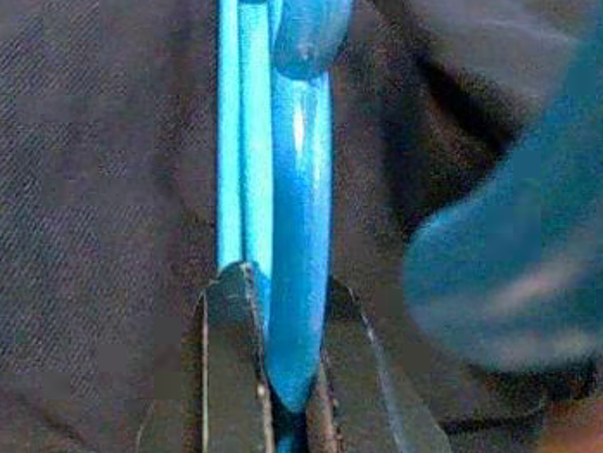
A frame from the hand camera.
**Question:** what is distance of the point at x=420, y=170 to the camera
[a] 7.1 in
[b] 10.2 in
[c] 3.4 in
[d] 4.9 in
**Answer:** a

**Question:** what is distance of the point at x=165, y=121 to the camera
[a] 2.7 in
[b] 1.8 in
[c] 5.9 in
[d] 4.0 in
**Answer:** c

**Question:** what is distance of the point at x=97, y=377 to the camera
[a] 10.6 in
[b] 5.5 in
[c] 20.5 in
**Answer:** b

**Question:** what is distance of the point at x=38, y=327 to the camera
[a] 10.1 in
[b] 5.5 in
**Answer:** b

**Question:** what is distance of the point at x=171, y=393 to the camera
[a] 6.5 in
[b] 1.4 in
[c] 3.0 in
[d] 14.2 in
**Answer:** c

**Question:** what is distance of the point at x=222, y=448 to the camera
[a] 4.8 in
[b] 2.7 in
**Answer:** b

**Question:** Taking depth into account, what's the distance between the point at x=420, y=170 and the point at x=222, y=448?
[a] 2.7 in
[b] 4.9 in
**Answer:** b

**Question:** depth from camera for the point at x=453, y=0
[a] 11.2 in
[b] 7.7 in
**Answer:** b

